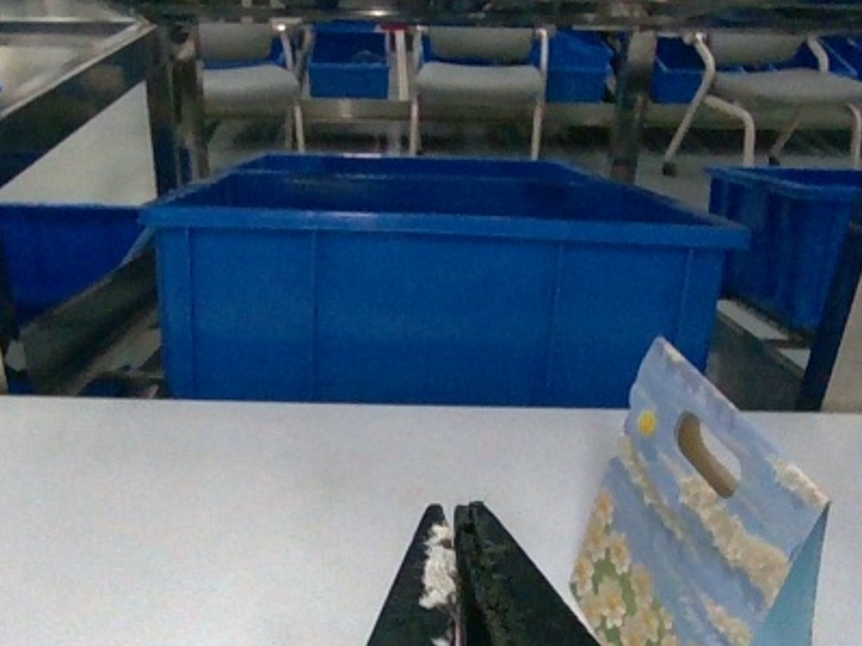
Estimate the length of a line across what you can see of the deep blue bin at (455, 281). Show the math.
Actual size ≈ 44.2 cm
Opposite edges: (161, 275), (719, 287)
Apparent size = √((719 - 161)² + (287 - 275)²) = 558 px
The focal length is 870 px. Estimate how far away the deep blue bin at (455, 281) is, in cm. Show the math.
Distance from the camera = focal length · actual size / apparent size = 870 · 44.2 / 558 = 68.9 cm
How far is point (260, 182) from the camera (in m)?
1.008
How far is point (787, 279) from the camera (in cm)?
106.7
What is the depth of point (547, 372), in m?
0.710
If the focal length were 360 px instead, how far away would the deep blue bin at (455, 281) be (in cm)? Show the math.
Distance from the camera = focal length · actual size / apparent size = 360 · 44.2 / 558 = 28.5 cm
